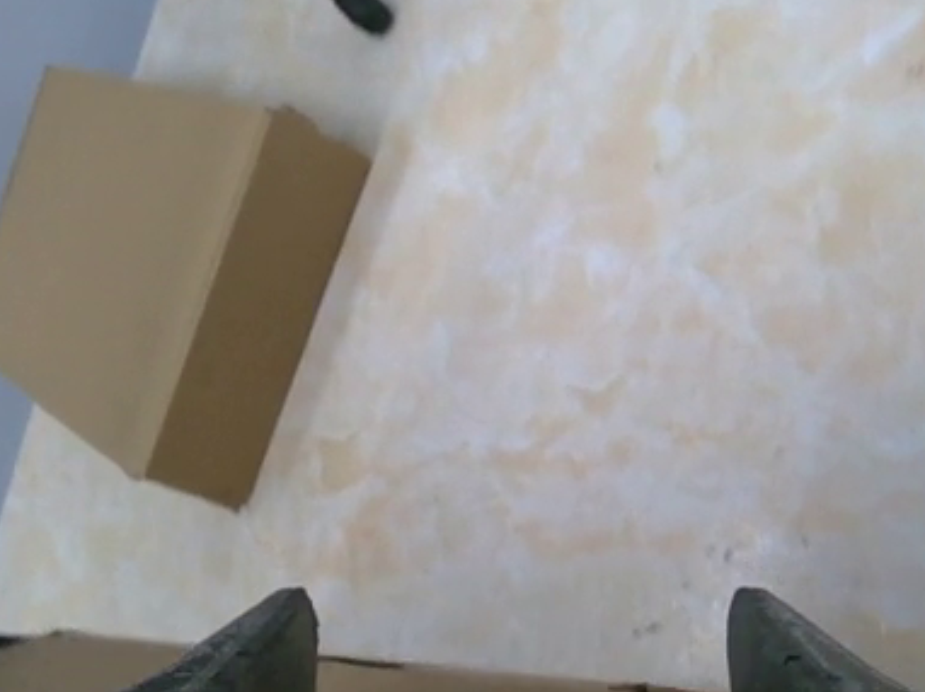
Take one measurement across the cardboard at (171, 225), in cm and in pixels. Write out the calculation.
True span ≈ 18.0 cm
Edges: (97, 448), (214, 97)
Span in pixels = √((214 - 97)² + (448 - 97)²) = 370 px
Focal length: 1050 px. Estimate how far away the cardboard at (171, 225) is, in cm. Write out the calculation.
Depth = focal length × true span / span in pixels = 1050 × 18.0 / 370 = 51.1 cm
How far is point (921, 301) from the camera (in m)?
0.33
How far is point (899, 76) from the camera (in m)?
0.35
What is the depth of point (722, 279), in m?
0.38
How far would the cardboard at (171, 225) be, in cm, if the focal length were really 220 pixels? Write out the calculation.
Depth = focal length × true span / span in pixels = 220 × 18.0 / 370 = 10.7 cm
